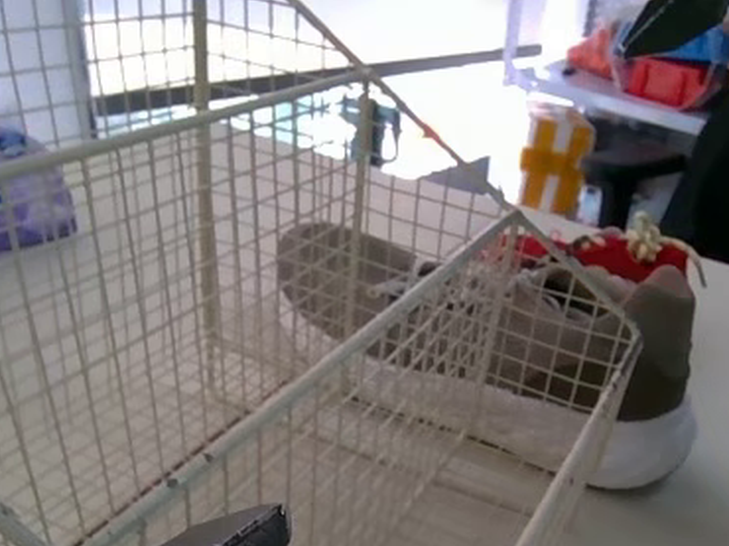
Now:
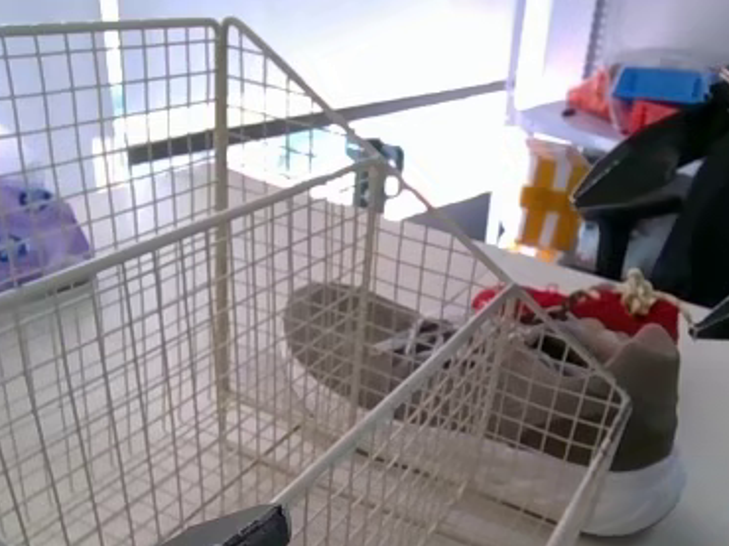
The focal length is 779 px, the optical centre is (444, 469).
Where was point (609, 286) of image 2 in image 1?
[615, 233]
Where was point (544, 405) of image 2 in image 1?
[549, 342]
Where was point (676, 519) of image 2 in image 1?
[686, 471]
